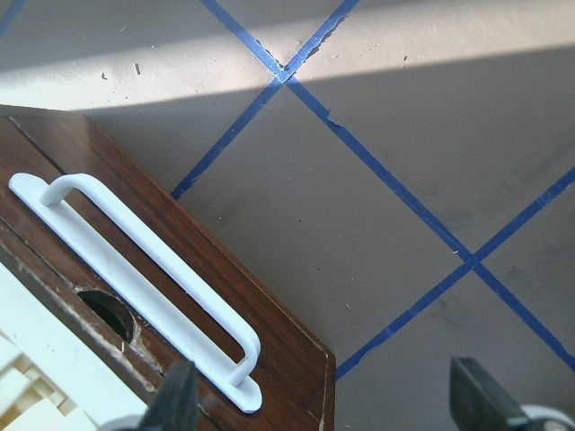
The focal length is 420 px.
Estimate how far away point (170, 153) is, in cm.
40.5
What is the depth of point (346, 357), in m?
0.416
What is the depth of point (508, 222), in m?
0.372
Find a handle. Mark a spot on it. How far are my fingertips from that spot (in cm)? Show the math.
Where the fingertips would meet: at (321, 369), depth ≈ 16.0 cm
Handle: at (45, 199), depth ≈ 25.0 cm
Ahead = object depth - fingertip depth = 25.0 - 16.0 = 9.0 cm
Right of the fingertips ≈ -16.0 cm
Down from the fingertips ≈ -6.8 cm
Straight-line distance = √(ahead² + right² + down²) = √(9.0² + (-16.0)² + (-6.8)²) = 19.6 cm
